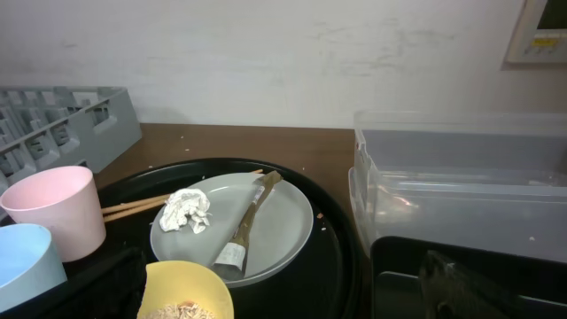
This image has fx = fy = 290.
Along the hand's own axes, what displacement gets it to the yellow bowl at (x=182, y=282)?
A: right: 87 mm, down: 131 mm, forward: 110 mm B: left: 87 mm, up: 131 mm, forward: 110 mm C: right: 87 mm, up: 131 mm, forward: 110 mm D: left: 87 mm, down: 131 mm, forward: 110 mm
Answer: D: left: 87 mm, down: 131 mm, forward: 110 mm
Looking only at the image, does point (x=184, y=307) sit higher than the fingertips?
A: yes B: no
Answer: B: no
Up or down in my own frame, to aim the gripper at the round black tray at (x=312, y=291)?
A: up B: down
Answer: B: down
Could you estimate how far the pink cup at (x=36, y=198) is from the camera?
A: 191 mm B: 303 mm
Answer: B: 303 mm
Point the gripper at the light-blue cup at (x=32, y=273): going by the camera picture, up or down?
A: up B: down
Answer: B: down
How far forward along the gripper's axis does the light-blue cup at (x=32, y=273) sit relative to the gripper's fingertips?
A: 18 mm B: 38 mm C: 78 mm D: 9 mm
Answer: C: 78 mm
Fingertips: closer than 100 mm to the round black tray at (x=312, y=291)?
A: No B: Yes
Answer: A: No
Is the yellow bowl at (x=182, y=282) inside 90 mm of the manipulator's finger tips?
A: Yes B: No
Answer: B: No
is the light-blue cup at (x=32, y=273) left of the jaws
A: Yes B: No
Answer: A: Yes
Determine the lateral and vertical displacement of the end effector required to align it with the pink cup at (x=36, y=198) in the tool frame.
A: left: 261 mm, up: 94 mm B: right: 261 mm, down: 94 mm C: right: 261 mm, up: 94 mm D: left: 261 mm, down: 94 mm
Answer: D: left: 261 mm, down: 94 mm
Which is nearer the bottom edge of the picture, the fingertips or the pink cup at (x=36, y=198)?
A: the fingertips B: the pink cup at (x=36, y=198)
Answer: A: the fingertips
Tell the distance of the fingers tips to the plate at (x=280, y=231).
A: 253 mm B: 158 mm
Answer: A: 253 mm
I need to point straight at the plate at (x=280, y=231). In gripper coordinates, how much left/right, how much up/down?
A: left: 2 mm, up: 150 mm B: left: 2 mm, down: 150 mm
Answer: B: left: 2 mm, down: 150 mm
